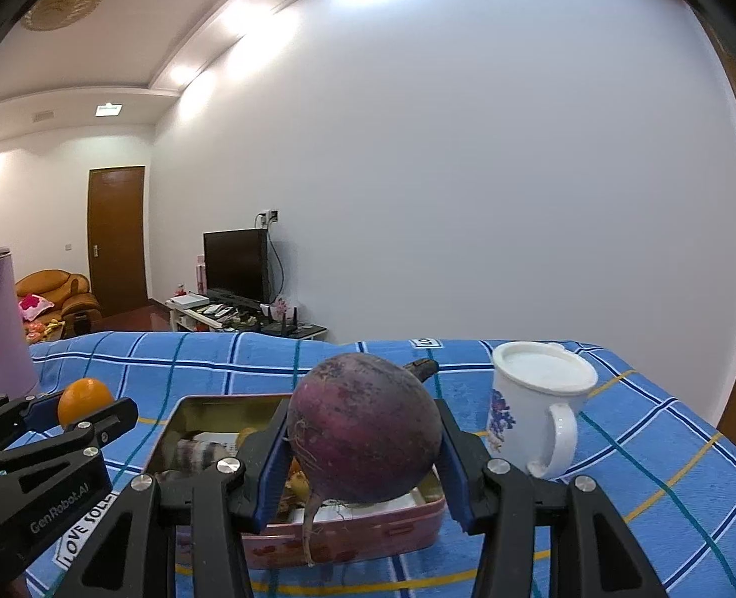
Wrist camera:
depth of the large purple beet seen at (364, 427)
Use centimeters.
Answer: about 7.6 centimeters
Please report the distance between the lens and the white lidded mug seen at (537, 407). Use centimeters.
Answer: about 19.6 centimeters
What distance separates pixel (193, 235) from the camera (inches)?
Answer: about 99.2 inches
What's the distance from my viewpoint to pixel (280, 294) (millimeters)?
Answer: about 1835 millimeters
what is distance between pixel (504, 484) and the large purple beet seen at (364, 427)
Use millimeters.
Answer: about 41 millimeters
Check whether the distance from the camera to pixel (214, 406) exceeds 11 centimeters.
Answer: yes
